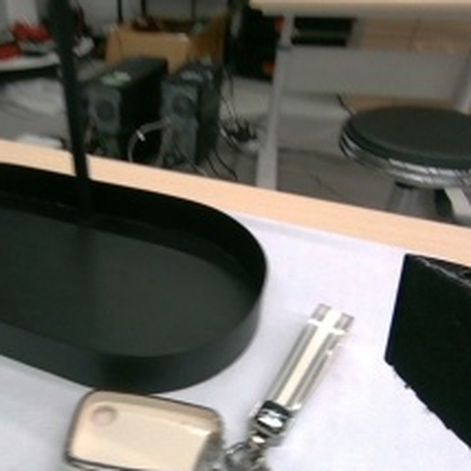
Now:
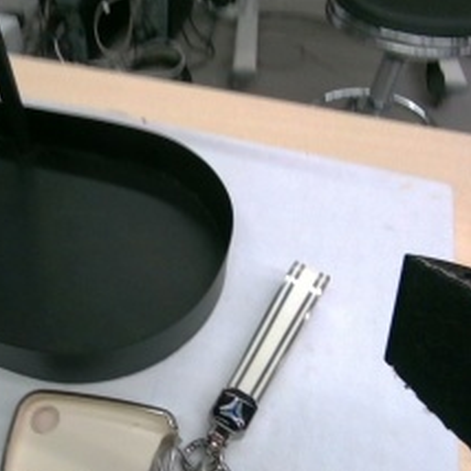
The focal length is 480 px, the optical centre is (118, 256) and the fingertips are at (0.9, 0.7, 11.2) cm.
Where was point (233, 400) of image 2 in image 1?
[271, 410]
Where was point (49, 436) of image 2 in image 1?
[107, 428]
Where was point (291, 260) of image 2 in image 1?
[317, 303]
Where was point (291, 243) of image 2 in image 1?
[318, 297]
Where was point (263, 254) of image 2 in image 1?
[293, 304]
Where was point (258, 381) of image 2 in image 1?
[292, 397]
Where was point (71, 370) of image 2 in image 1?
[124, 383]
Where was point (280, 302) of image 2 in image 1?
[308, 337]
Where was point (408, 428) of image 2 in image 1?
[432, 447]
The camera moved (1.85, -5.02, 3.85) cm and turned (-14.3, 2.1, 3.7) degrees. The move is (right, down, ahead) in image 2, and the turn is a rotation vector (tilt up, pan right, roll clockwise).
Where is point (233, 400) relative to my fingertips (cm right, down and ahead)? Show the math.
In image 1: (271, 410)
Lens distortion: small
Corrected for the turn = (271, 410) rotated by (14.3, -2.1, -3.7) degrees = (251, 275)
Parallax in y = 275 - 400 = -125 px
Pixels from centre = 275 - 256 = 19 px
Depth = (focal length * move down - pixels from centre * move ahead) / parallax = (480 * (-5.02) - 19 * 3.85) / (-125) = (-2409.6 - 73.15) / (-125) = -2482.75 / (-125) = 19.9 cm
Right of the camera = (x - centre x) * depth / focal length = (233 - 118) * 19.9 / 480 = 4.8 cm
Down from the camera = (y - centre y) * depth / focal length = (400 - 256) * 19.9 / 480 = 6.0 cm
From the fingertips = (right, down, depth) - fingertips = (4.8, 6.0, 19.9) - (0.9, 0.7, 11.2) = (3.9, 5.3, 8.7) cm
Between the fingers? no
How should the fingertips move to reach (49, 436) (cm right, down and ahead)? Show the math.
In image 1: (107, 428)
Lens distortion: small
Corrected for the turn = (107, 428) rotated by (14.3, -2.1, -3.7) degrees = (97, 303)
Parallax in y = 303 - 436 = -133 px
Pixels from centre = 303 - 256 = 47 px
Depth = (focal length * move down - pixels from centre * move ahead) / parallax = (480 * (-5.02) - 47 * 3.85) / (-133) = (-2409.6 - 180.95) / (-133) = -2590.55 / (-133) = 19.5 cm
Right of the camera = (x - centre x) * depth / focal length = (49 - 118) * 19.5 / 480 = -2.8 cm
Down from the camera = (y - centre y) * depth / focal length = (436 - 256) * 19.5 / 480 = 7.3 cm
From the fingertips = (right, down, depth) - fingertips = (-2.8, 7.3, 19.5) - (0.9, 0.7, 11.2) = (-3.7, 6.6, 8.3) cm
Between the fingers? no
